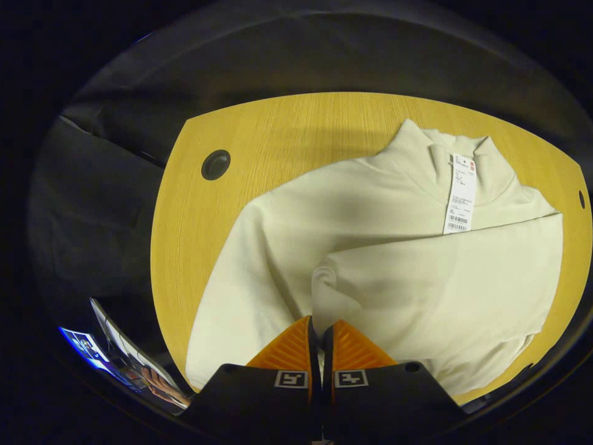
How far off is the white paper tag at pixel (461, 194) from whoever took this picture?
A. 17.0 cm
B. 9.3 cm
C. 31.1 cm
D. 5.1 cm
A

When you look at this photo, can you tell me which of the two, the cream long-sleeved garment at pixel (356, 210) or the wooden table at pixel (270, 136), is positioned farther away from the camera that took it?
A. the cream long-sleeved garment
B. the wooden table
B

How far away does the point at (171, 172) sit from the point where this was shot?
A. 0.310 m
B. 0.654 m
A

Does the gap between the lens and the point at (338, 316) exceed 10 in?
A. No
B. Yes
A

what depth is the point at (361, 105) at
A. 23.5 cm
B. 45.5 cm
A

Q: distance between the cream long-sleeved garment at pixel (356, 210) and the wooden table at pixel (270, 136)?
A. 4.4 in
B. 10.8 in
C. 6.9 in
C

